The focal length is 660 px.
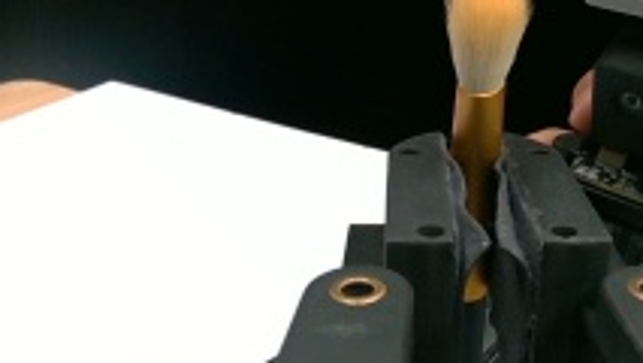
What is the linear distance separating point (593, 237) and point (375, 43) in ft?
3.437

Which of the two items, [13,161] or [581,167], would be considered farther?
[13,161]

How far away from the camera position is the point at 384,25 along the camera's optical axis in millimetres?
1080

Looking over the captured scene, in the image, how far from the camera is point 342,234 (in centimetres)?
44.1

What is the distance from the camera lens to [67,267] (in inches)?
15.00

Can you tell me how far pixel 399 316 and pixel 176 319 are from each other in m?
0.294

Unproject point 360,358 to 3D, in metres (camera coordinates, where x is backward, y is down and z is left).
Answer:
(-0.066, 0.018, -0.004)

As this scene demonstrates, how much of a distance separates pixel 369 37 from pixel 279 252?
748 millimetres

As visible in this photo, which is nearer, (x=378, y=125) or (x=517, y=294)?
(x=517, y=294)

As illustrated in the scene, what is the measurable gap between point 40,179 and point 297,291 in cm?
20.2

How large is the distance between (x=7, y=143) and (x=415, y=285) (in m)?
0.489

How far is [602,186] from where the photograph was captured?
7.05 inches

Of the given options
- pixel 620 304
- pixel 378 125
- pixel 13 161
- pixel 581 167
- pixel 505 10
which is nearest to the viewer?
pixel 620 304

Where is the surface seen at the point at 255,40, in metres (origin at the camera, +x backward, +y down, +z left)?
(-1.210, -0.248, 0.111)

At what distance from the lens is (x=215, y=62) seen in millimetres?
1269

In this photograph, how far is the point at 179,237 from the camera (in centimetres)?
41.9

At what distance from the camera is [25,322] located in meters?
0.338

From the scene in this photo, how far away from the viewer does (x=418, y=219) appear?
9.0 centimetres

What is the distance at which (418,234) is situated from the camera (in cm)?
8.7

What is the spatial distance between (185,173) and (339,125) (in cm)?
70.4

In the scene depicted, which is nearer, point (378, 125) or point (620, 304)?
point (620, 304)

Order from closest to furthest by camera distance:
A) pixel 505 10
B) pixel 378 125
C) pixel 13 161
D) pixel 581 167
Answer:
pixel 505 10, pixel 581 167, pixel 13 161, pixel 378 125

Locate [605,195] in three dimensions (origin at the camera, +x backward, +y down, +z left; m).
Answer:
(-0.179, 0.004, -0.082)
